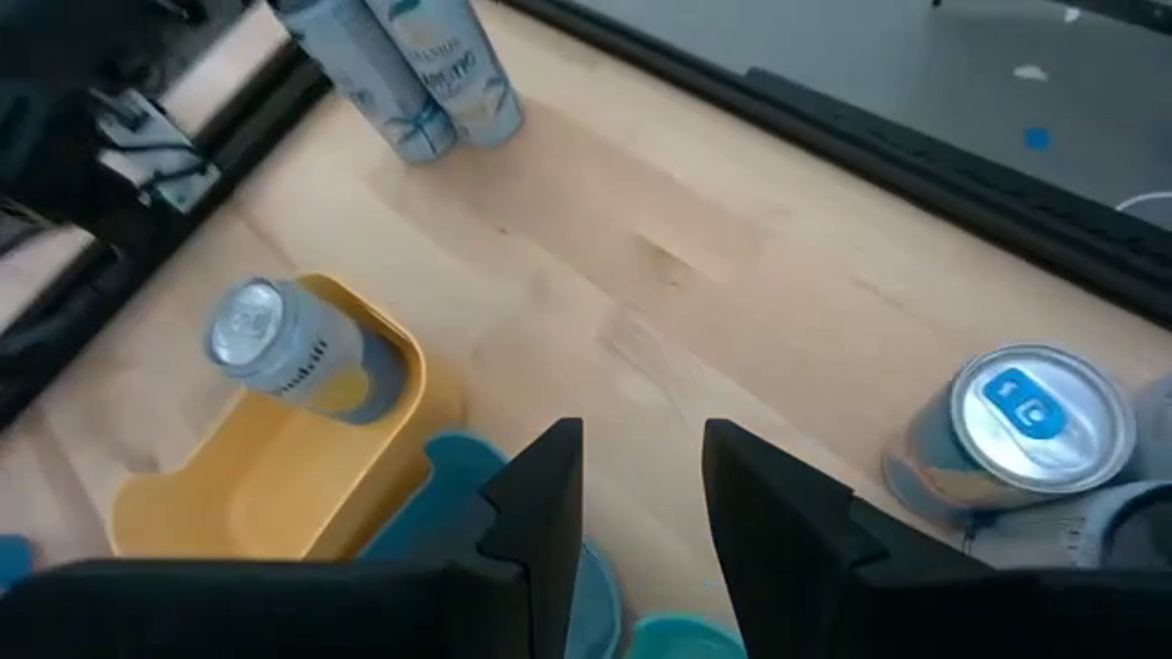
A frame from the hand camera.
(1) What's the physical length of the can near (x=286, y=345)?
A: 7.2 centimetres B: 12.3 centimetres
Solution: B
(2) Measured side to side, is the can near (x=286, y=345) larger than 3 centimetres?
A: No B: Yes
Solution: B
(3) Report the point-to-point distance between the can near (x=286, y=345) and the blue bin near (x=466, y=458).
A: 11.3 centimetres B: 2.5 centimetres C: 5.3 centimetres
Solution: A
(4) Estimate the distance between the camera and the blue bin near (x=466, y=458).
A: 60.9 centimetres B: 17.6 centimetres C: 32.7 centimetres D: 113.5 centimetres
Solution: C
